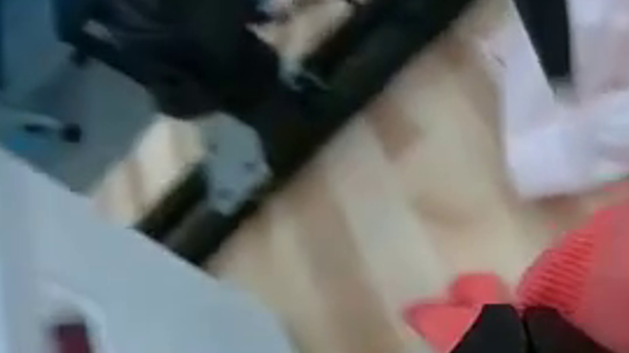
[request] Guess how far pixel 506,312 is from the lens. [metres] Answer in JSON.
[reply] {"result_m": 0.10}
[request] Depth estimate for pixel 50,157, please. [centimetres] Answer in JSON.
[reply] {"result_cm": 294}
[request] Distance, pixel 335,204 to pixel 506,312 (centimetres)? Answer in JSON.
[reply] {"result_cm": 42}
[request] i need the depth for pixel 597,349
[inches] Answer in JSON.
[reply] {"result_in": 3}
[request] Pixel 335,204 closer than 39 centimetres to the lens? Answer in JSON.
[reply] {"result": false}
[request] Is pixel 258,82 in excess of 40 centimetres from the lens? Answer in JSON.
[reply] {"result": true}
